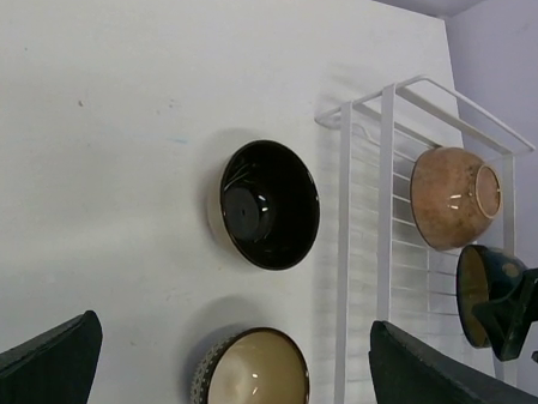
| deeper object, the dish rack vs the brown bowl at (454, 186) | the dish rack |
| the brown bowl at (454, 186) real width | 0.113 meters |
